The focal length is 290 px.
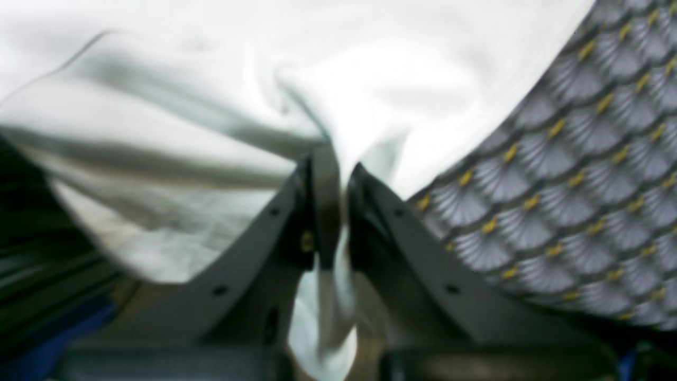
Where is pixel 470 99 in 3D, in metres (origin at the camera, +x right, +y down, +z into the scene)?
(0.064, -0.044, 0.139)

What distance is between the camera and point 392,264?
0.074 m

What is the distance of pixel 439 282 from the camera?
6.0cm

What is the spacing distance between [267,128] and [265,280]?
8.4 cm

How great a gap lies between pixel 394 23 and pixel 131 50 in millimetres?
119

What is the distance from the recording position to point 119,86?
0.132 meters

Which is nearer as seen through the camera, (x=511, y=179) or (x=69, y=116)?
(x=69, y=116)

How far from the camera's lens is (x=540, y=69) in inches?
5.85

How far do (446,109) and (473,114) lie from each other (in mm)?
14

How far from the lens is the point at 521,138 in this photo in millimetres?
153

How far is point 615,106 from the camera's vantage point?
152 mm

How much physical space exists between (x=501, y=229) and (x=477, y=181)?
0.030 meters

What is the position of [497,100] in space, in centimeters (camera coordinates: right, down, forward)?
(7.8, -4.4, 14.2)

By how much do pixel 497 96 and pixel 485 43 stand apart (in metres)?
0.026

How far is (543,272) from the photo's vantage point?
161 mm

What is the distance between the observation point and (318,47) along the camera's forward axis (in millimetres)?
134

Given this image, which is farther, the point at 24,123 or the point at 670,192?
the point at 670,192

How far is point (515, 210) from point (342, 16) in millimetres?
134

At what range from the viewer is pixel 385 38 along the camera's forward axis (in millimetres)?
135

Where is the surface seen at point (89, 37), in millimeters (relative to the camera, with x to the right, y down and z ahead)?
(-113, -69, 129)
